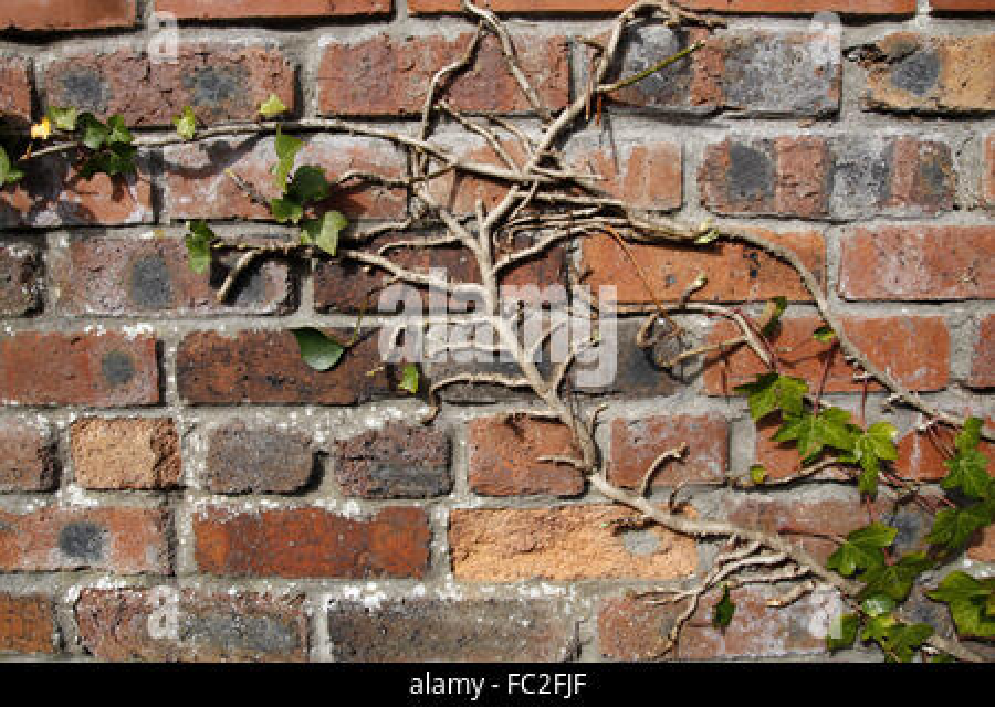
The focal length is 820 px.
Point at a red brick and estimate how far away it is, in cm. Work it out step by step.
Pixel: (173, 82)
Opposite edges: (40, 87), (295, 80)
Size in pixels = √((295 - 40)² + (87 - 80)²) = 255 px
Physical size ≈ 21.2 cm
Distance = focal length · physical size / size in pixels = 820 · 21.2 / 255 = 68.2 cm
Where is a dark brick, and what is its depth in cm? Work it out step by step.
Pixel: (452, 630)
Opposite edges: (328, 628), (573, 632)
Size in pixels = √((573 - 328)² + (632 - 628)²) = 245 px
Physical size ≈ 21.7 cm
Distance = focal length · physical size / size in pixels = 820 · 21.7 / 245 = 72.6 cm
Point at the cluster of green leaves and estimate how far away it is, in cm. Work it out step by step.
Pixel: (98, 140)
Opposite edges: (49, 109), (133, 166)
Size in pixels = √((133 - 49)² + (166 - 109)²) = 102 px
Physical size ≈ 8.4 cm
Distance = focal length · physical size / size in pixels = 820 · 8.4 / 102 = 67.5 cm
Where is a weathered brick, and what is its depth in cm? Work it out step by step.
Pixel: (828, 177)
Opposite edges: (699, 177), (956, 177)
Size in pixels = 956 - 699 = 257 px
Physical size ≈ 21.4 cm
Distance = focal length · physical size / size in pixels = 820 · 21.4 / 257 = 68.3 cm
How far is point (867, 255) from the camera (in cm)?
69.2
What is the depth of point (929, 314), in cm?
69.6
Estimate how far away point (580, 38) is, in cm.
67.6
